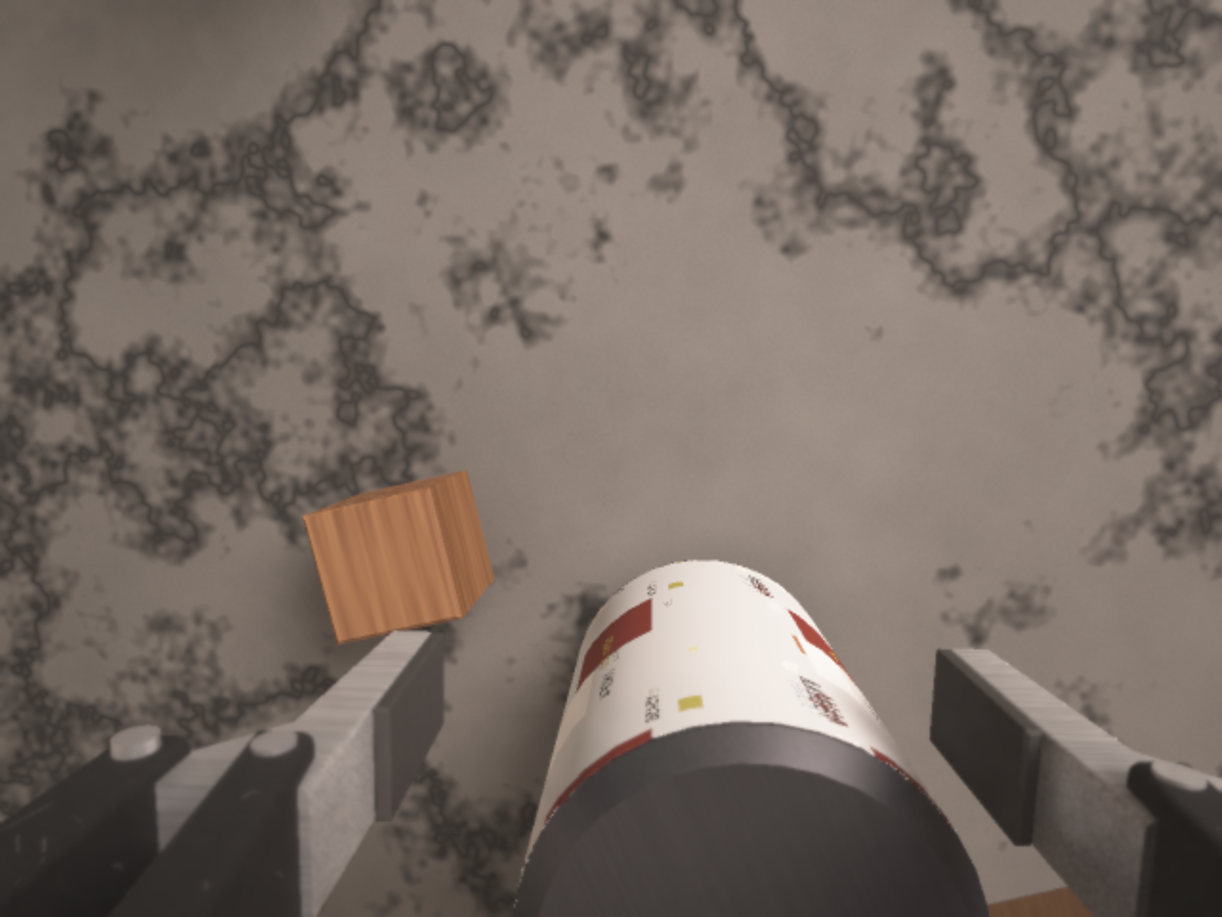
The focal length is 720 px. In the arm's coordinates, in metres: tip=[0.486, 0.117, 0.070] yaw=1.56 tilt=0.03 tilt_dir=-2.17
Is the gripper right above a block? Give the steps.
Block: pixel (400, 556)
Spot straight below the gripper: (670, 551)
Error right in the image ≈ -0.067 m
Error up in the image ≈ 0.005 m
Image right, in the arm's axes = (cos(yaw), sin(yaw)) = (cos(1.56), sin(1.56)) = (0.011, 1.000)
Image up, in the arm's axes = (-sin(yaw), cos(yaw)) = (-1.000, 0.011)
Move = error right · image right + error up · image up = -0.067 · (0.011, 1.000) + 0.005 · (-1.000, 0.011) = (-0.006, -0.067) m
New position = tip + move = (0.486, 0.117) + (-0.006, -0.067) = (0.480, 0.050) m
Length of the move = √((-0.006)² + (-0.067)²) = 0.067 m
Lined up (within 0.02 m)? 0.067 ≥ 0.02, so no
